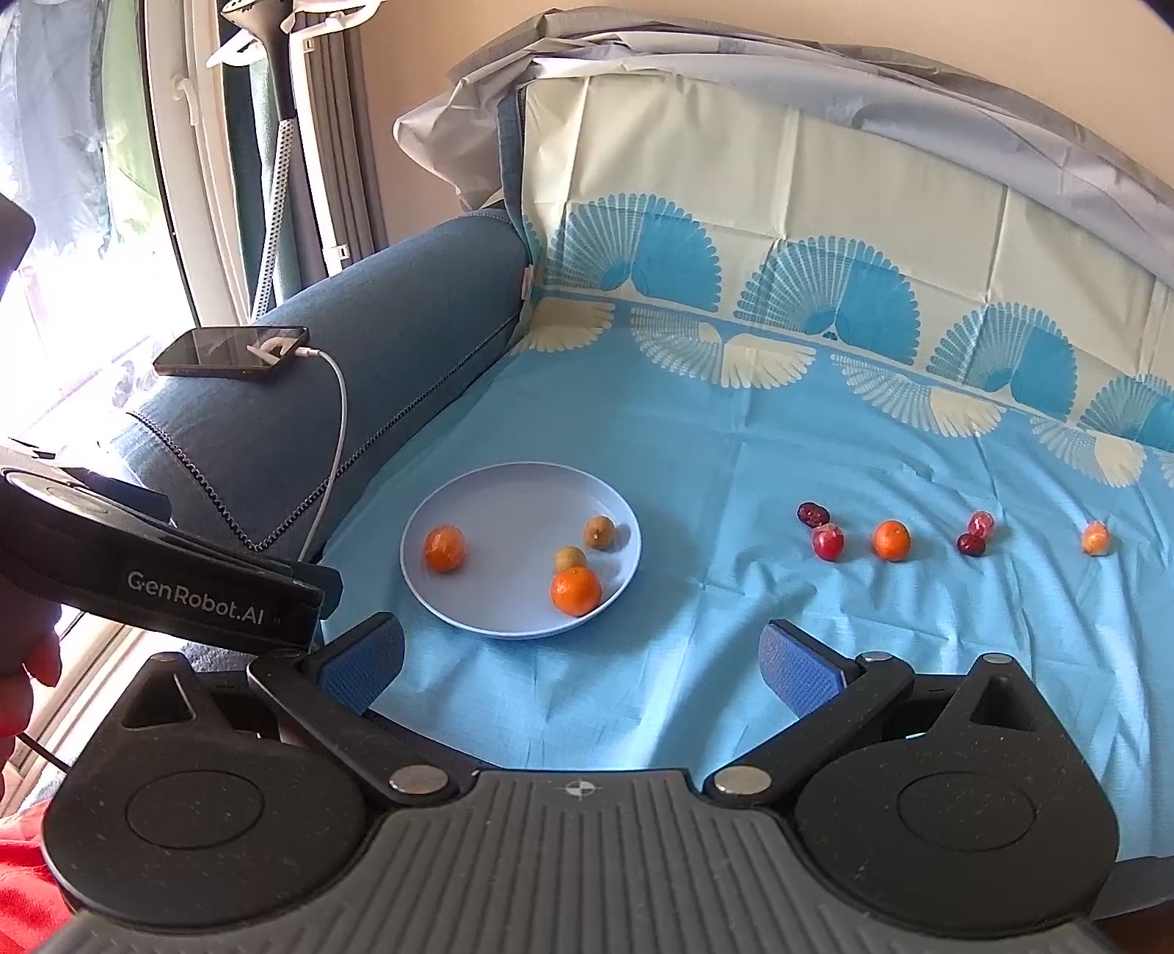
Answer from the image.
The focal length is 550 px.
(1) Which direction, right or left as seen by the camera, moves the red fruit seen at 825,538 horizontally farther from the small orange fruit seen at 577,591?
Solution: Right.
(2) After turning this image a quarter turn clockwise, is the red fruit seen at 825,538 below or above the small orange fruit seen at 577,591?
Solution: Below.
